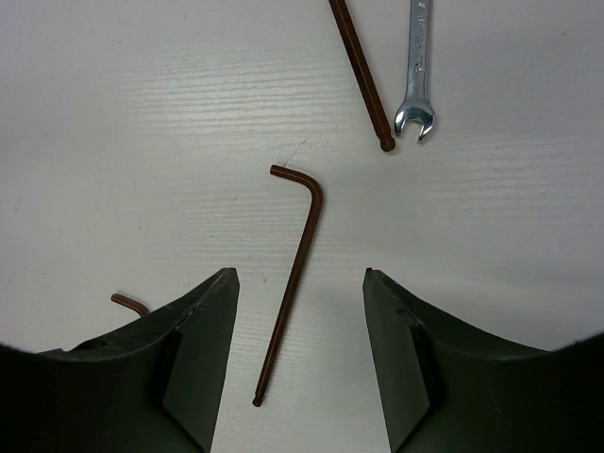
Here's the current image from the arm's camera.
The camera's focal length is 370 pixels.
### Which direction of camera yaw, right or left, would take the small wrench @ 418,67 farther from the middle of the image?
Left

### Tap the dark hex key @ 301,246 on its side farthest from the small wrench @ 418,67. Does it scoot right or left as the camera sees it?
Right

